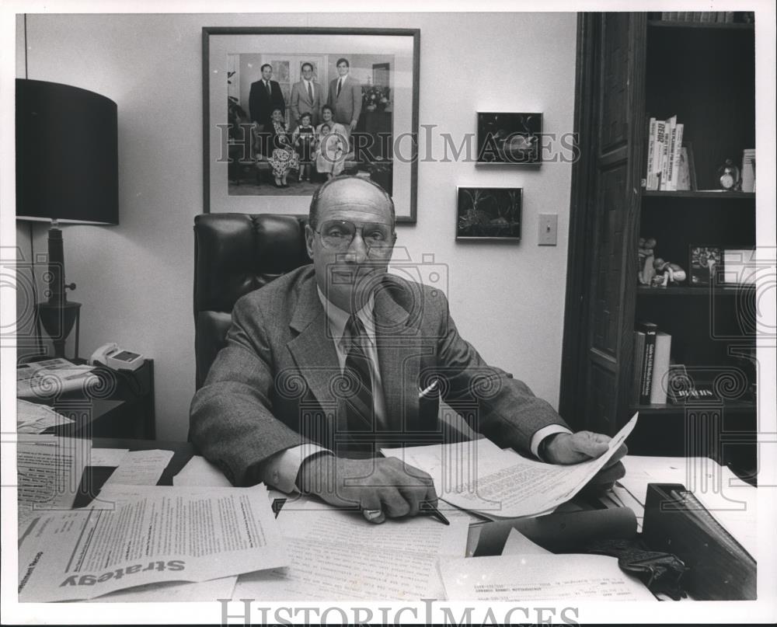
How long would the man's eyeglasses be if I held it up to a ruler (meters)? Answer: I'd guess 0.13 m.
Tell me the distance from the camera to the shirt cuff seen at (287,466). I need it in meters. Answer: Approximately 1.24 m.
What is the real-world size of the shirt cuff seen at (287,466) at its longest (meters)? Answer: It measures roughly 0.10 m.
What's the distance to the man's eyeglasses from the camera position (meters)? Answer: It's about 1.32 m away.
